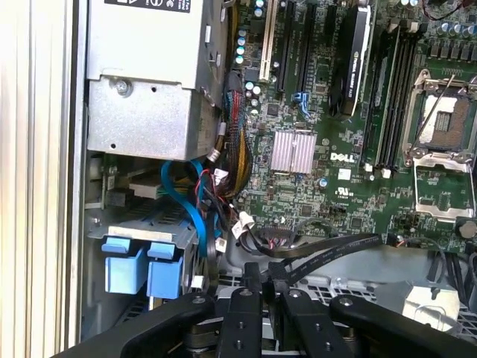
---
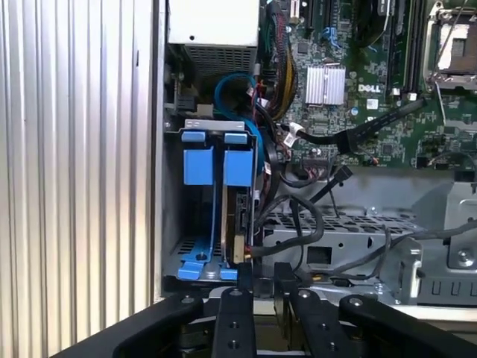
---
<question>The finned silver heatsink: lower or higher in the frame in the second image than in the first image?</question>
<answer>higher</answer>
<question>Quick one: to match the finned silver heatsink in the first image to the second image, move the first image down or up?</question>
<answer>up</answer>
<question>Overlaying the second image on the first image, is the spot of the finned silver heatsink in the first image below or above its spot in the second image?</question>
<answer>below</answer>
